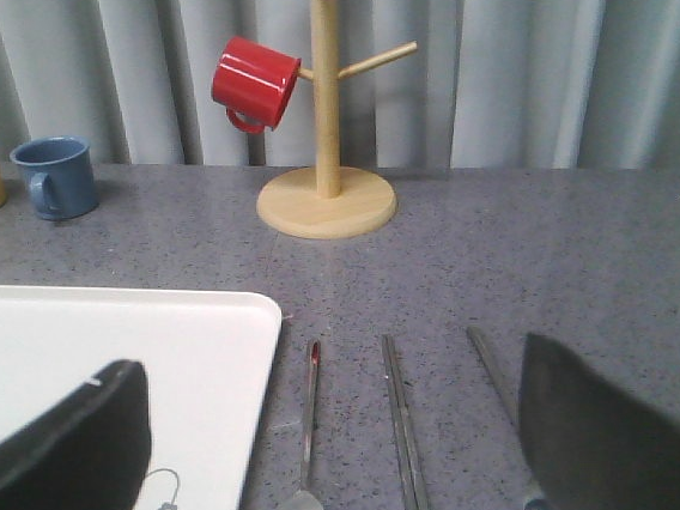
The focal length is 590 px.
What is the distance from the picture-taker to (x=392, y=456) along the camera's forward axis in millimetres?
362

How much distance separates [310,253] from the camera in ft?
1.804

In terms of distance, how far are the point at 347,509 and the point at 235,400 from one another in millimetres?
107

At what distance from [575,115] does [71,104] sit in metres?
0.585

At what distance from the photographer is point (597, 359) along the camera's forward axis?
1.410 feet

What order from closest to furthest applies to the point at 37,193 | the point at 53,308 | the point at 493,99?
1. the point at 53,308
2. the point at 37,193
3. the point at 493,99

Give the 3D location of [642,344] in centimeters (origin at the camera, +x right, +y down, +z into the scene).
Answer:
(22.1, 6.5, 44.2)

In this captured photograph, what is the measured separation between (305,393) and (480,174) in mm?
390

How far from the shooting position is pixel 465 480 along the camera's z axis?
0.348m

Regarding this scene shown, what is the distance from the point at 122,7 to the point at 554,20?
0.458m

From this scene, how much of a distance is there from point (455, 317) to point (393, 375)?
0.084m

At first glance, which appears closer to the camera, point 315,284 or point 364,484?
point 364,484

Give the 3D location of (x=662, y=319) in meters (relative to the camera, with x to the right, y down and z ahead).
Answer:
(0.249, 0.049, 0.467)

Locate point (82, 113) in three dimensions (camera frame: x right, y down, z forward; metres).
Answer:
(-0.311, -0.171, 0.704)

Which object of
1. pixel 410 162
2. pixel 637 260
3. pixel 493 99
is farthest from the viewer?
pixel 410 162

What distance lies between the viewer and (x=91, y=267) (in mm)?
531

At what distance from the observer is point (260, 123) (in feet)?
1.898

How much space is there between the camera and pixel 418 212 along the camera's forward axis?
61.4 cm

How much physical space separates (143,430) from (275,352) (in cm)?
33.0

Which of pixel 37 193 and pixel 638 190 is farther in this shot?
pixel 638 190

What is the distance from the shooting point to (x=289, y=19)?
2.074ft

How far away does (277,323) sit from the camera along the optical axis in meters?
0.448

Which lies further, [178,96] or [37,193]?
[178,96]
